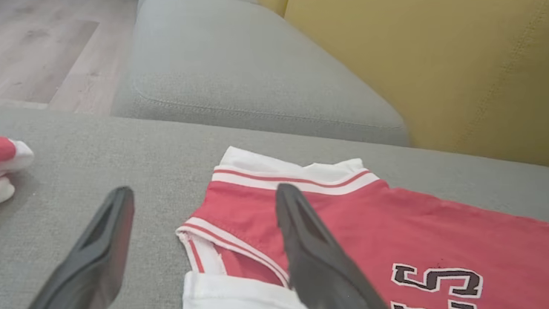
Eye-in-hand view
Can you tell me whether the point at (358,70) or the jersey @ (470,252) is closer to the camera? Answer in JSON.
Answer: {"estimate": "jersey @ (470,252)"}
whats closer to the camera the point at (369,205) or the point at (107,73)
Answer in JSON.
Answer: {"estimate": "point at (369,205)"}
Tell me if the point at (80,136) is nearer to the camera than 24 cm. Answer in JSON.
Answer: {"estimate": false}
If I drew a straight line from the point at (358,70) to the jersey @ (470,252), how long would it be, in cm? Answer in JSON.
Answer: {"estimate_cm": 75.4}
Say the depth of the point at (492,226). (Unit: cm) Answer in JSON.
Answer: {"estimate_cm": 37.8}
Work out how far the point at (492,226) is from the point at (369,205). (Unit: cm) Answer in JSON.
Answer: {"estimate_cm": 12.5}
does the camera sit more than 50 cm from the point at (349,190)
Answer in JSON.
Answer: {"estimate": false}
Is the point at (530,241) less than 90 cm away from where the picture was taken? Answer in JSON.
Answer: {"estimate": true}
